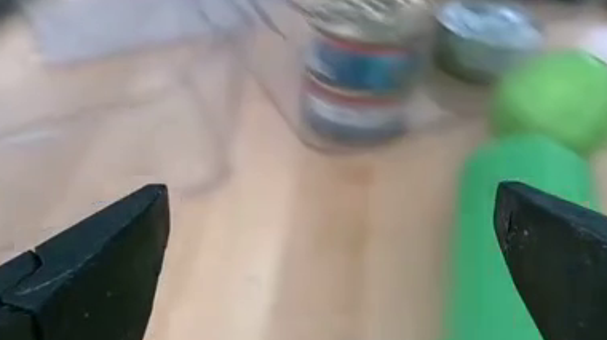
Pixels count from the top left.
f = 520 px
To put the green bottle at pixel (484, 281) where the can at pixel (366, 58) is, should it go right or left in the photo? left
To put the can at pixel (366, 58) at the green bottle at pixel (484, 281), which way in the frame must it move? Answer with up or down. down
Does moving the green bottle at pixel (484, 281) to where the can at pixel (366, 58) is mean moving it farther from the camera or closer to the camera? farther
